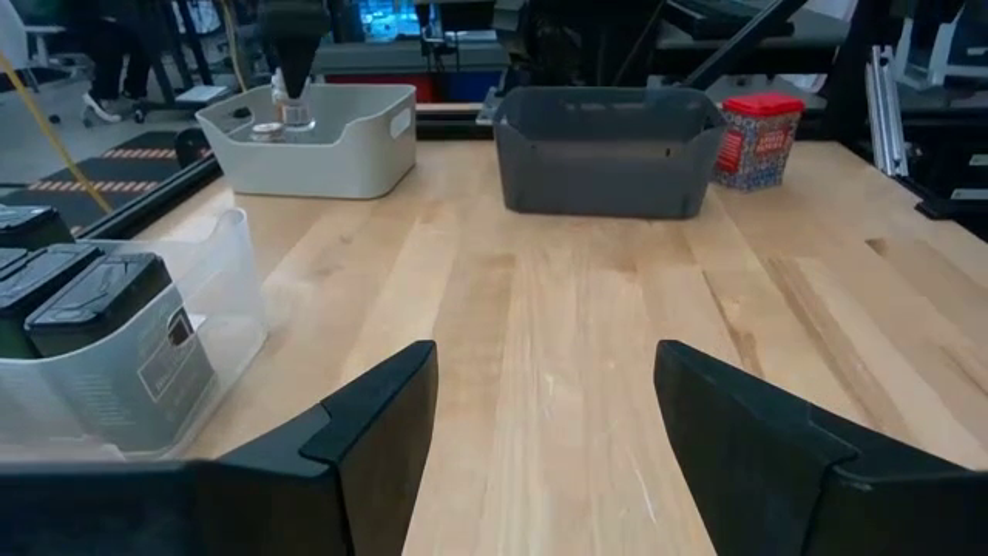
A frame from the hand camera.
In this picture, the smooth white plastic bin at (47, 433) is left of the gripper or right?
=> left
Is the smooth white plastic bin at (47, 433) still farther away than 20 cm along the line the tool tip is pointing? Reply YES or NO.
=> NO
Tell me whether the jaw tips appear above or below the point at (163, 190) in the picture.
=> below
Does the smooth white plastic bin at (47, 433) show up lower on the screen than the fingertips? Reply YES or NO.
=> YES
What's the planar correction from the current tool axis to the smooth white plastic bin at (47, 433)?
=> 21.0 cm left, then 8.2 cm down
